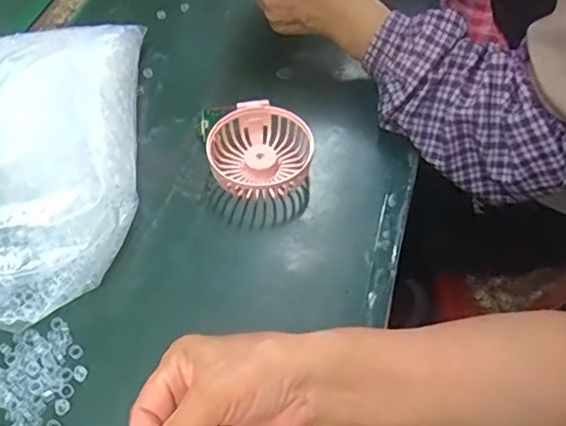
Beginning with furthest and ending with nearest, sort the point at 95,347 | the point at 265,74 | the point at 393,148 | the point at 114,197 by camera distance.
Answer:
the point at 265,74 → the point at 393,148 → the point at 114,197 → the point at 95,347

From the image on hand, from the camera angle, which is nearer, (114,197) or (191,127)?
(114,197)

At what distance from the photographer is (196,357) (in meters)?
0.313

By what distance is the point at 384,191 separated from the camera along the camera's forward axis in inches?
19.68

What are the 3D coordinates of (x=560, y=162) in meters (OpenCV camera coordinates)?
(0.216, -0.040, 0.465)

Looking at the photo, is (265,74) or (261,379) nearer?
(261,379)

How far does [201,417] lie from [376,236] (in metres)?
0.235

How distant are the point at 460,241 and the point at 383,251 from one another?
233 millimetres

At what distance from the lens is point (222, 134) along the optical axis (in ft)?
1.667

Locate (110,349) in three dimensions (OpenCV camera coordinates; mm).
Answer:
(-123, 97, 403)

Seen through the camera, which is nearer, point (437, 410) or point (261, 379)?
point (261, 379)

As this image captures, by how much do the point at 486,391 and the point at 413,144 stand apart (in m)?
0.244

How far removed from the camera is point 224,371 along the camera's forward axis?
290 millimetres

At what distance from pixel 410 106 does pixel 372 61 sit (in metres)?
0.062

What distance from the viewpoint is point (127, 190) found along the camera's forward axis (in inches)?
18.27

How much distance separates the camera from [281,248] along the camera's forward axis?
18.02 inches

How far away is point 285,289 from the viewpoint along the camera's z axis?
0.429 meters

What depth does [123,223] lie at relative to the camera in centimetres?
45.5

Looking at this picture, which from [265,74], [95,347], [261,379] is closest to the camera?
[261,379]

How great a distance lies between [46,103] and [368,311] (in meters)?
0.312

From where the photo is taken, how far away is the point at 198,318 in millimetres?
411

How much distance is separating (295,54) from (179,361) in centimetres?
39.0

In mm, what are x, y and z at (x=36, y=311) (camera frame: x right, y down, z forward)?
(-182, 73, 411)
